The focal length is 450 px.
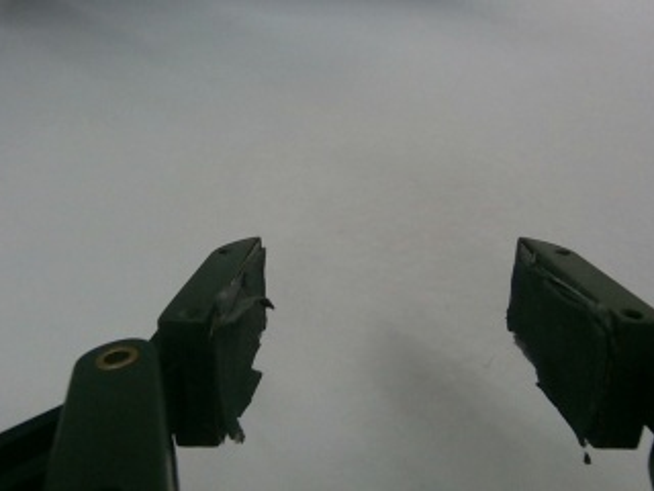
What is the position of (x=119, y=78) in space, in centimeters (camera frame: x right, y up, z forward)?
(-10.7, 8.6, 23.5)

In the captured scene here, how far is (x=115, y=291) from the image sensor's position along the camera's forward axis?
170 millimetres

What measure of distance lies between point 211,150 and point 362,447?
0.460 feet

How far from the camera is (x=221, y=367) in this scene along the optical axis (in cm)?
7.2

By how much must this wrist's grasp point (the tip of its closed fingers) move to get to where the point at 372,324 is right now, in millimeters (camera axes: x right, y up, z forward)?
(1, -21, 44)

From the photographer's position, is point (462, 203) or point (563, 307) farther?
point (462, 203)

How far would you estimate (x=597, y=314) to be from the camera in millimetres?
68

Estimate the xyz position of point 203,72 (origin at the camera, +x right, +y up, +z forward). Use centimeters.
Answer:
(-6.4, 9.0, 23.3)

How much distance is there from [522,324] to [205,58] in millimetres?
215

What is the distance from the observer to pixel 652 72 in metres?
0.21

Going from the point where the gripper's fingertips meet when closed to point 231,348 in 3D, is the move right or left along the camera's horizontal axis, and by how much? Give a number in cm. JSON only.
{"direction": "left", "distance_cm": 3.1}

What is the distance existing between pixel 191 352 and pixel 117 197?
0.481ft

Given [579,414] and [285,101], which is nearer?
[579,414]

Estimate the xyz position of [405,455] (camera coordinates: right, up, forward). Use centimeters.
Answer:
(2.4, -6.3, 13.3)

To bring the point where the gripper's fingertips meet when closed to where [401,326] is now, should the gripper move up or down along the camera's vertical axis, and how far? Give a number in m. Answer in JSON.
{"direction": "down", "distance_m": 0.022}

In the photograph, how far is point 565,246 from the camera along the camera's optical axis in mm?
166

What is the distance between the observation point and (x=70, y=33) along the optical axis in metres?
0.26

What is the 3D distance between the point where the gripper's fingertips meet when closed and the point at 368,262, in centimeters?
5.6

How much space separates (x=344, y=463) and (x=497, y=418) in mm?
50

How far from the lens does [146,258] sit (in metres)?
0.18

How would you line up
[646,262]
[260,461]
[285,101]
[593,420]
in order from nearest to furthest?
[593,420] < [260,461] < [646,262] < [285,101]

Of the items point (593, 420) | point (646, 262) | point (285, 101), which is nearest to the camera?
point (593, 420)

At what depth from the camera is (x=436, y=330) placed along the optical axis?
6.00 inches

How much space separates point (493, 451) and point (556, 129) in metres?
0.14

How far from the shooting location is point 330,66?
0.750 feet

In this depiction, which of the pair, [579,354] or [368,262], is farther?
[368,262]

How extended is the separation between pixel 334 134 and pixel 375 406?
12.1cm
